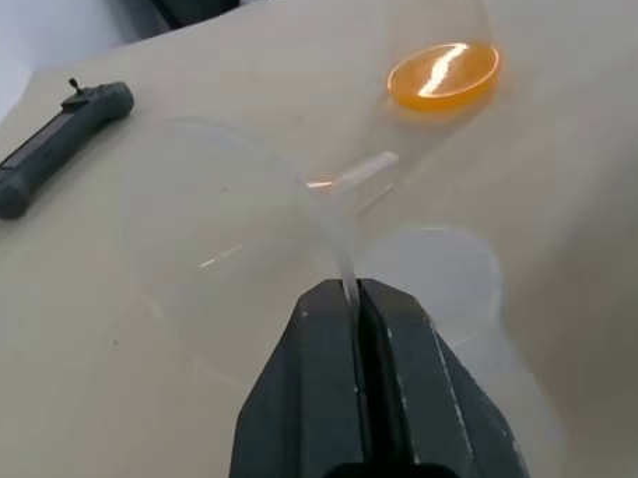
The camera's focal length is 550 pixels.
Operator: I need the actual distance from the orange liquid at <442, 71> to the point at <392, 187>, not the on-screen one.
Robot: About 5.5 inches
Operator: Depth estimate for the orange liquid at <442, 71>, please.
Robot: About 18.9 inches
Operator: How far is the point at <452, 396> from me, looking through this camera?
Robot: About 2.5 inches
Operator: Depth reading at the point at <335, 334>?
Robot: About 2.8 inches
Operator: Which lies at a shorter distance from the camera: the point at <477, 174> or the point at <487, 45>?
Robot: The point at <477, 174>
Operator: Compare the depth of the point at <497, 119> and the point at <137, 99>. Which is farther?
Robot: The point at <137, 99>
